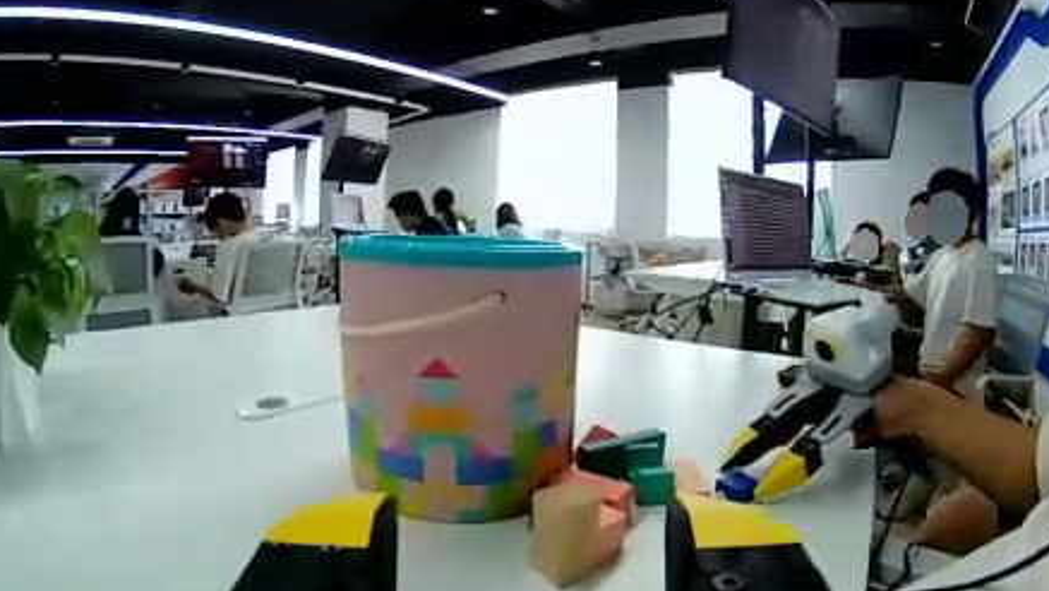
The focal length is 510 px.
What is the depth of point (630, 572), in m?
0.29
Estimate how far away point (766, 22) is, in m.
0.86
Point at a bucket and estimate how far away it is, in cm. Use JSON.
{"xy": [462, 327], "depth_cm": 32.5}
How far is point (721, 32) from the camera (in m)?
3.76
